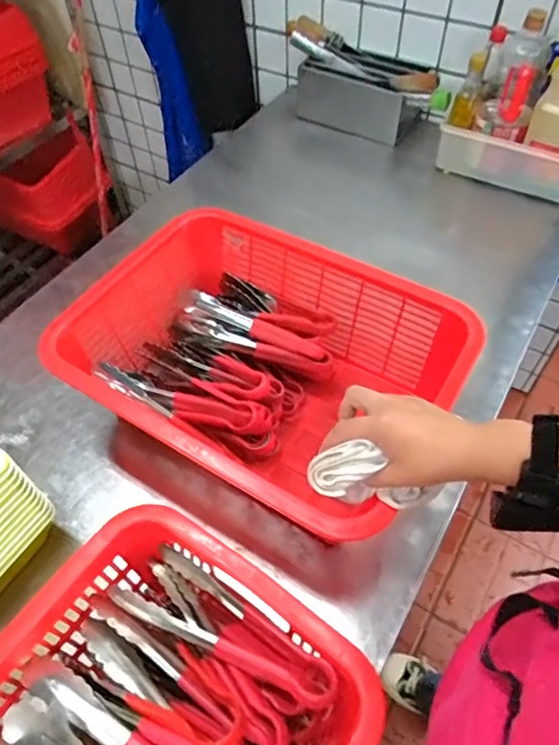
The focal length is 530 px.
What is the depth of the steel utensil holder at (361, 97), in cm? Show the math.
Edge pixels: (297, 72), (425, 116)
True span ≈ 30.3 cm
Span in pixels = sqrt((425 - 297)^2 + (116 - 72)^2) = 135 px
Distance = focal length * true span / span in pixels = 530 * 30.3 / 135 = 119.0 cm
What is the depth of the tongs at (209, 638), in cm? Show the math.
Edge pixels: (108, 593), (332, 700)
True span ≈ 23.7 cm
Span in pixels = sqrt((332 - 108)^2 + (700 - 593)^2) = 248 px
Distance = focal length * true span / span in pixels = 530 * 23.7 / 248 = 50.6 cm
